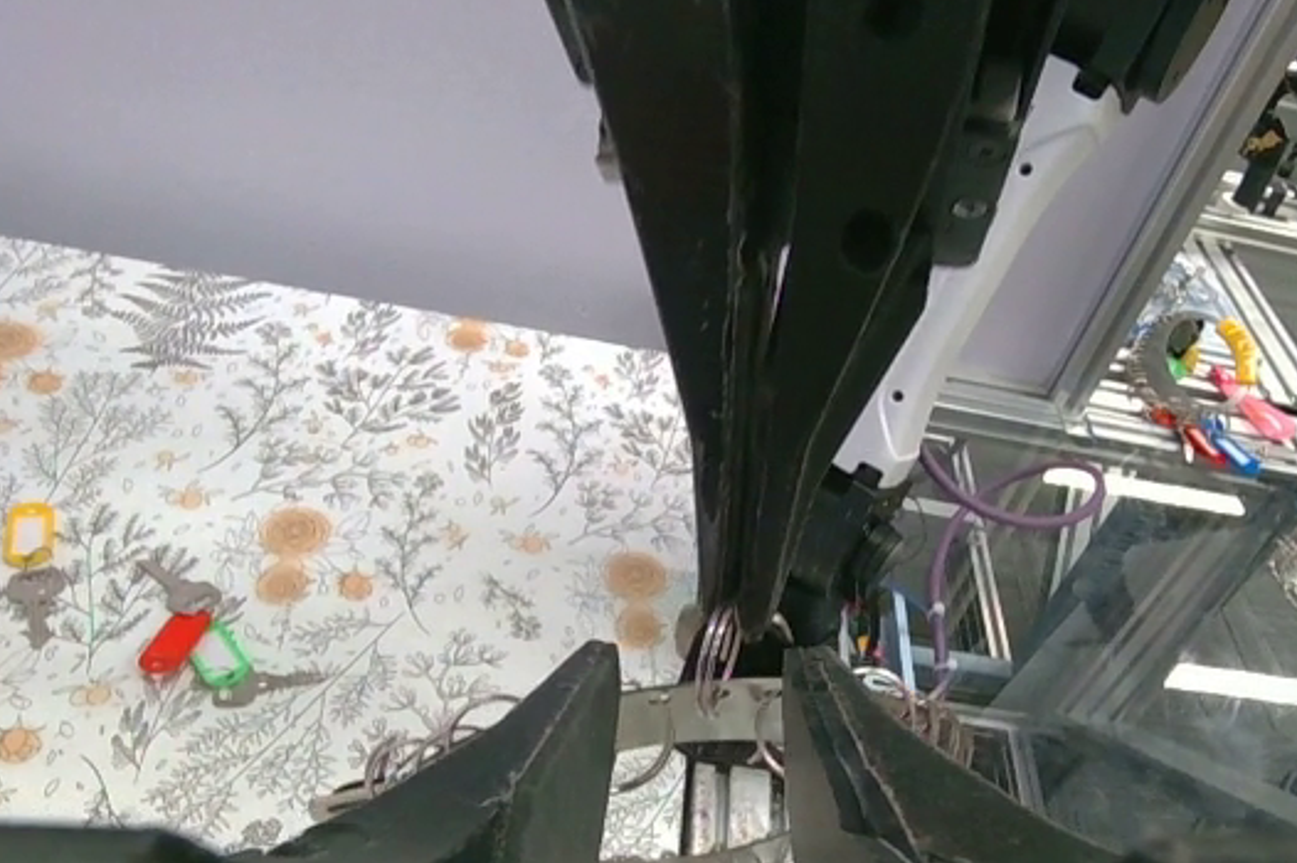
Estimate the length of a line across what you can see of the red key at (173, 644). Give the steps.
Actual size ≈ 4.0 cm
Edges: (150, 673), (200, 613)
Size in pixels = √((200 − 150)² + (673 − 613)²) = 78 px
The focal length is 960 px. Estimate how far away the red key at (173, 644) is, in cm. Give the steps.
Depth = focal length × actual size ÷ size in pixels = 960 × 4.0 ÷ 78 = 49.2 cm
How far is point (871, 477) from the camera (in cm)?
46.0
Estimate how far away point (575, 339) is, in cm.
74.7
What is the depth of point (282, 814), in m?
0.447
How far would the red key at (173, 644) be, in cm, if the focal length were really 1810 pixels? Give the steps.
Depth = focal length × actual size ÷ size in pixels = 1810 × 4.0 ÷ 78 = 92.8 cm
